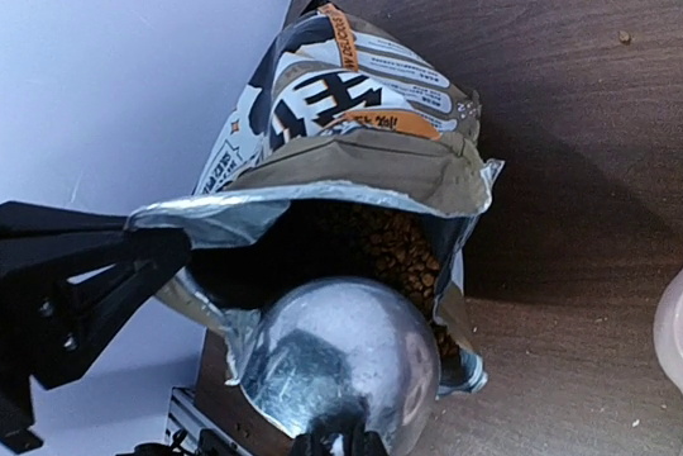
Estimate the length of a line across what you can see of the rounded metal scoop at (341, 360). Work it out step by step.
Real span ≈ 4.9 cm
Opposite edges: (254, 343), (439, 380)
Span in pixels = √((439 − 254)² + (380 − 343)²) = 189 px
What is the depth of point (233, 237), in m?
0.188
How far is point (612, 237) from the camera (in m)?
0.232
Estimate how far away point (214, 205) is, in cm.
14.3
